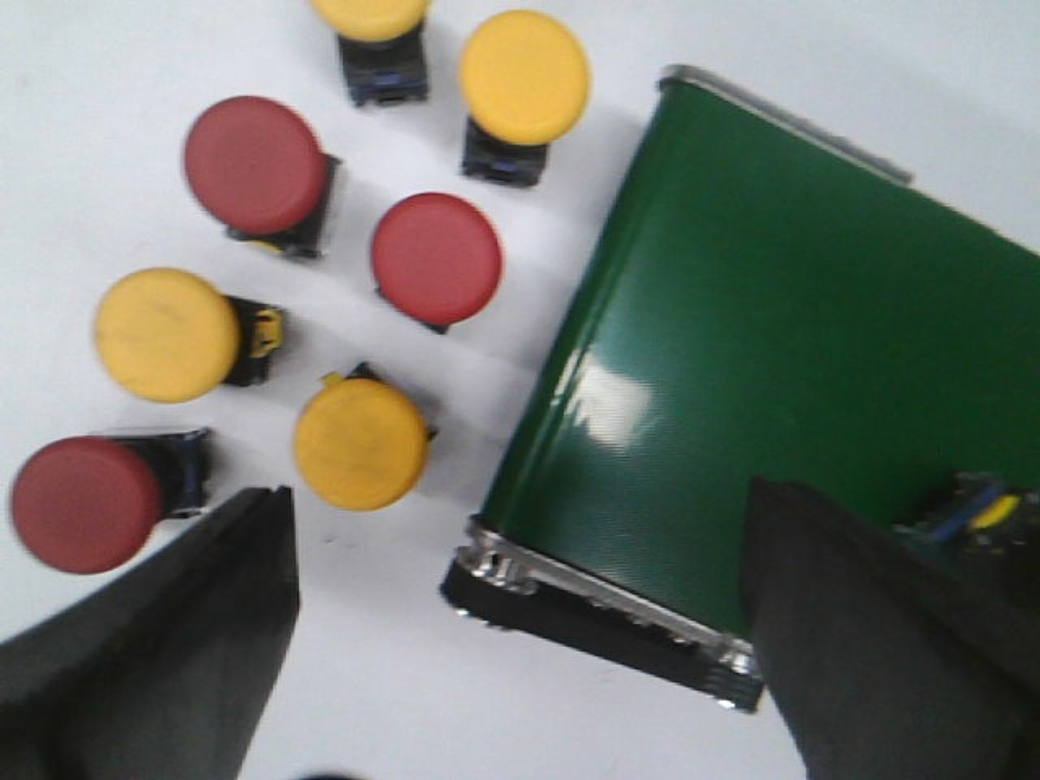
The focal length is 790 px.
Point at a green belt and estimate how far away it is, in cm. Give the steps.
Location: (764, 343)
Edge pixels: (706, 625), (897, 173)
Span in pixels = √((897 − 706)² + (625 − 173)²) = 491 px
Physical span ≈ 15.1 cm
Distance from the camera = focal length × physical span / span in pixels = 790 × 15.1 / 491 = 24.3 cm
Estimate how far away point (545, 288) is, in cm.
30.4
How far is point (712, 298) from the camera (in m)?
0.243
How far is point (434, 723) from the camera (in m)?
0.306
